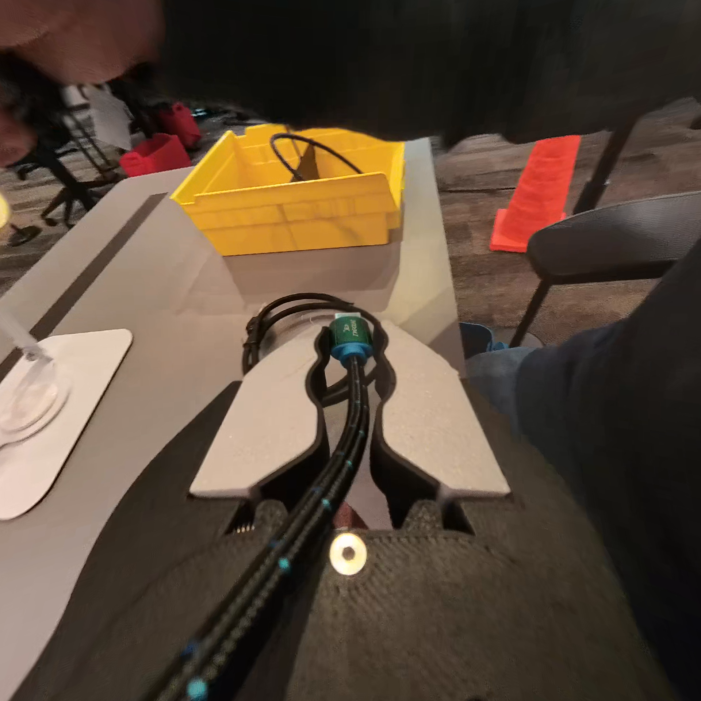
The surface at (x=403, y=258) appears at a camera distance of three hundred ninety-two millimetres.
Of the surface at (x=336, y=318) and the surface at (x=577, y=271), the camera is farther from the surface at (x=577, y=271).
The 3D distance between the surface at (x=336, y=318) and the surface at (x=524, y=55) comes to one hundred eighty-seven millimetres.
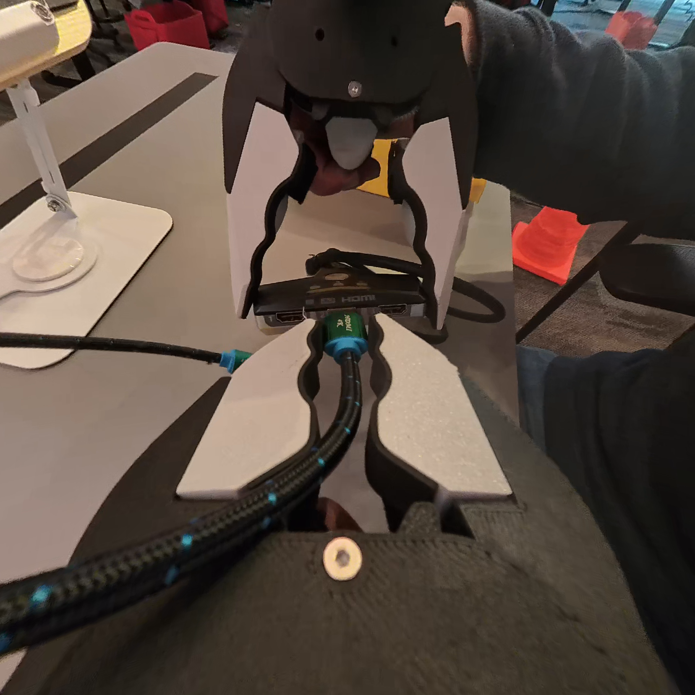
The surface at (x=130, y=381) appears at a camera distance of two hundred sixty-seven millimetres.
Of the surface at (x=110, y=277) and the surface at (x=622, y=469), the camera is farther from the surface at (x=110, y=277).
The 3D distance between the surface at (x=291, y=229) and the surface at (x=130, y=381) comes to two hundred forty-six millimetres.
